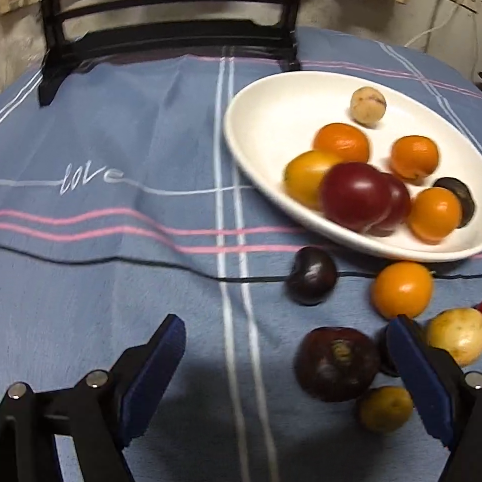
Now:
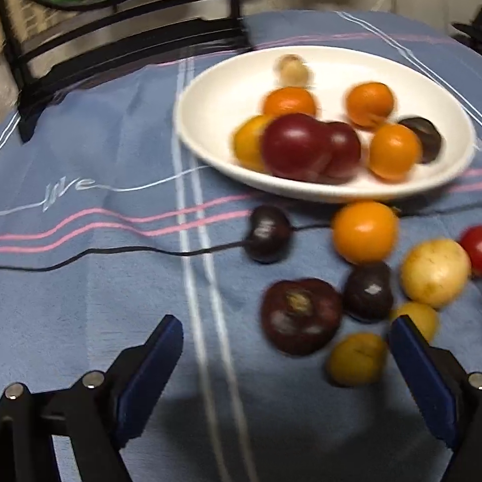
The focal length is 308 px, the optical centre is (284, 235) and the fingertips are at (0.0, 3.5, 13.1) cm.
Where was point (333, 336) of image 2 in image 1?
[367, 387]
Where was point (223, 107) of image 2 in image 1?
[268, 124]
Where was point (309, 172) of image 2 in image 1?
[366, 224]
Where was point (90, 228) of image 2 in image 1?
[118, 231]
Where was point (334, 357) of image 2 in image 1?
[367, 407]
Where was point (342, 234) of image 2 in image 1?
[385, 290]
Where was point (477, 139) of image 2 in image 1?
out of view
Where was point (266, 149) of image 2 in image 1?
[328, 192]
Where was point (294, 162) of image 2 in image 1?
[356, 213]
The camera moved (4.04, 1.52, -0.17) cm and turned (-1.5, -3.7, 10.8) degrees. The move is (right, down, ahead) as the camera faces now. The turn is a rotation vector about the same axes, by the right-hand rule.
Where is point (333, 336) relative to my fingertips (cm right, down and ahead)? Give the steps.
Match in image 1: (367, 387)
Lens distortion: too large to triangulate
Depth ≈ 13.5 cm
Right of the camera ≈ 2.2 cm
Down from the camera ≈ 4.7 cm
From the fingertips = (right, down, depth) - fingertips = (2.2, 4.7, 13.5) - (0.0, 3.5, 13.1) = (2.2, 1.2, 0.4) cm
Between the fingers? maybe
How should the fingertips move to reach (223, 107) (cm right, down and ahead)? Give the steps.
Match in image 1: (268, 124)
Lens distortion: too large to triangulate
Depth ≈ 26.3 cm
Right of the camera ≈ -5.7 cm
Down from the camera ≈ -11.9 cm
From the fingertips = (right, down, depth) - fingertips = (-5.7, -11.9, 26.3) - (0.0, 3.5, 13.1) = (-5.7, -15.4, 13.2) cm
Between the fingers? no
